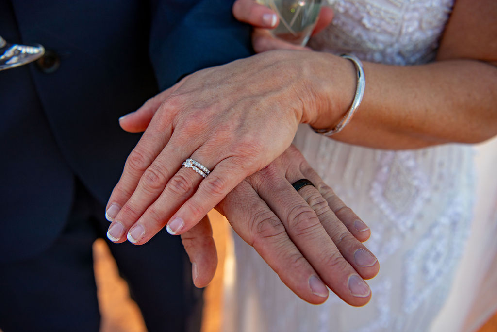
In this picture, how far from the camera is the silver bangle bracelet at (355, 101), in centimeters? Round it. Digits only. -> 33
